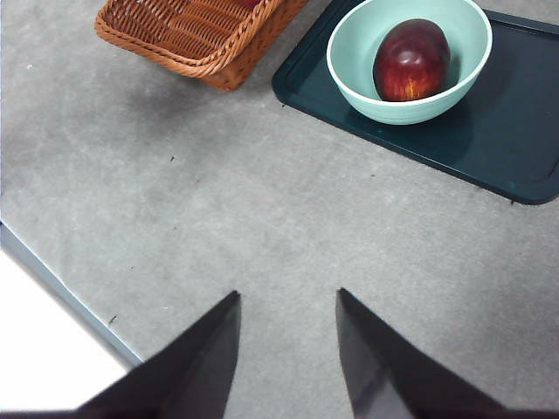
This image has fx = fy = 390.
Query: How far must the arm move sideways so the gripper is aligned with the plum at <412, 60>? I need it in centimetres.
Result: I'd say 9.3 cm right.
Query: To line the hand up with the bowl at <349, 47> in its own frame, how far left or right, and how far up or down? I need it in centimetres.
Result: The gripper should go 5.4 cm right and 7.8 cm up.
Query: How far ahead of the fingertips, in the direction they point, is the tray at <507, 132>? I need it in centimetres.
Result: 20.4 cm along the approach axis.
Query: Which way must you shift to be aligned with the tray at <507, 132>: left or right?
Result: Right, that's it.
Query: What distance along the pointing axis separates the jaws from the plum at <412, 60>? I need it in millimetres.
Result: 209 mm along the approach axis.
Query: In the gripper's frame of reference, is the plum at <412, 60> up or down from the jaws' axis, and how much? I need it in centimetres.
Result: The up/down move of the end effector in its own frame that lines it up with the plum at <412, 60> is 6.8 cm up.
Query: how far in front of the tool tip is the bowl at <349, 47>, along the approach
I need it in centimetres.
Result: 26.2 cm.
